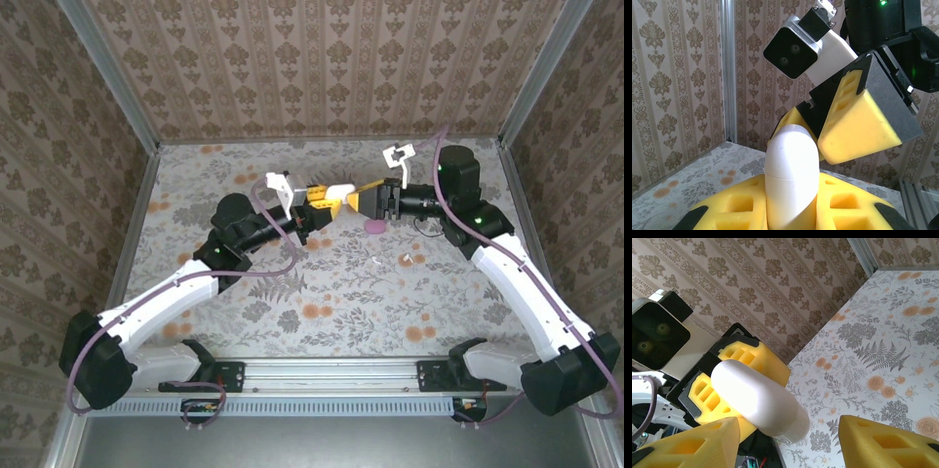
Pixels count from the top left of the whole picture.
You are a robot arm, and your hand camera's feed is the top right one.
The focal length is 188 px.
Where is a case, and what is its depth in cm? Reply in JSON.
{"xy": [791, 175], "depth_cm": 6.3}
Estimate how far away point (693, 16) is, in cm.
61.5
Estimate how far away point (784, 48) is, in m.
0.164
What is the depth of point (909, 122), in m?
0.108
